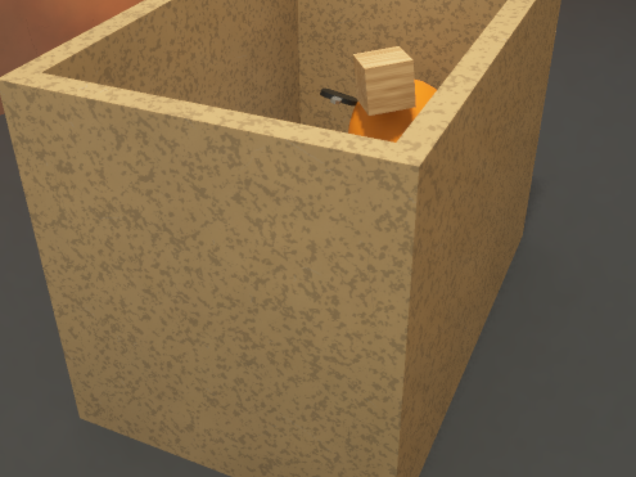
Given pixel (190, 435) and pixel (307, 225), the farther one from the lens is pixel (190, 435).
Given the block near (384, 80) and pixel (71, 85), the farther one from the lens is the block near (384, 80).
Pixel (188, 320) sits 397 mm from the camera.
Along the camera's viewing axis, pixel (307, 460) is 416 mm out.
As far as I can tell, pixel (86, 319) is 432 mm from the camera.
Measured from the camera, pixel (195, 337) is 401 mm away.
